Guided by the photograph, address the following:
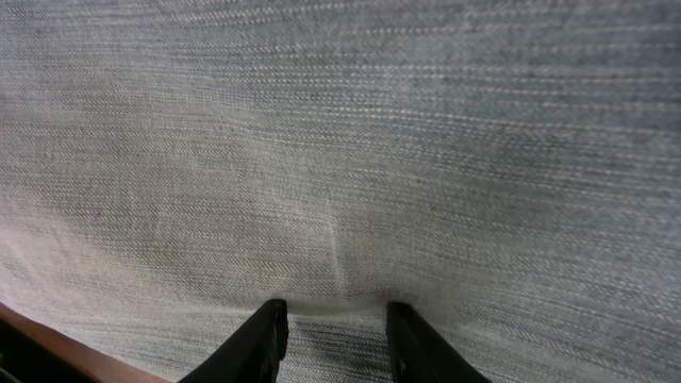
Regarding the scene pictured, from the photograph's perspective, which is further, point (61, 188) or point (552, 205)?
point (61, 188)

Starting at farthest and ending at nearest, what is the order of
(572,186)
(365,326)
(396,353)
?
(365,326) → (396,353) → (572,186)

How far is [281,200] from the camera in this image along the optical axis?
96mm

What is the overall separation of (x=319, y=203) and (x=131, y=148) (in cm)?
6.4

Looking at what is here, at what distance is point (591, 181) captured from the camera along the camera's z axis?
0.061 m

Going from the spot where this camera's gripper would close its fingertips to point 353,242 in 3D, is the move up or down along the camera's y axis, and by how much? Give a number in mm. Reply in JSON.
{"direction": "up", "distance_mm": 21}

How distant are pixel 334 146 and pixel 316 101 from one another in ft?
0.037

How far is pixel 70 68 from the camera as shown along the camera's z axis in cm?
10.3

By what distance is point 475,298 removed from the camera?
0.086 metres

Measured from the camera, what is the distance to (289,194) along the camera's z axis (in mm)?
94

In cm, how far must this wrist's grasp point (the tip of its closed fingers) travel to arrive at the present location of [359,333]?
1.7

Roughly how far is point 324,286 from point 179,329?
62 millimetres

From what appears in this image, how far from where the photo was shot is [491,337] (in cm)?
8.9

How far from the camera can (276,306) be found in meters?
0.088

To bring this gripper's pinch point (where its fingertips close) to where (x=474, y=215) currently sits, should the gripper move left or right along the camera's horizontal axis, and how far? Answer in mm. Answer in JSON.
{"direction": "right", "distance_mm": 30}

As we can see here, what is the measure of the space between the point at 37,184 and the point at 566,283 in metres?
0.164

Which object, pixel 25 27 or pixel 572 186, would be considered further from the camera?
pixel 25 27

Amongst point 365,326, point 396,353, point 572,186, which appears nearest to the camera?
point 572,186

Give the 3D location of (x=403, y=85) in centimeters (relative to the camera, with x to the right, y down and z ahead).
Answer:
(1.3, -2.0, 6.7)

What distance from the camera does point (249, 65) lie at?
8.2 cm

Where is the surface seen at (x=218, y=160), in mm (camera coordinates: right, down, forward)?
(-34, -9, 98)

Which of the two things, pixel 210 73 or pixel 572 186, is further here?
pixel 210 73

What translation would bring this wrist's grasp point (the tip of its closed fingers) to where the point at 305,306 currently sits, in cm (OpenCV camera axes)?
(-1.0, 0.2, 1.3)

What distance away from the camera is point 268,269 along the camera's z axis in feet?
0.349

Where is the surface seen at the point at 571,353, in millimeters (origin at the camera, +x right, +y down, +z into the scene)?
(57, 39, 82)

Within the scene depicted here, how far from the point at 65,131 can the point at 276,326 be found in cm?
9.5

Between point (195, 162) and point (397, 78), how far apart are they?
0.213 feet
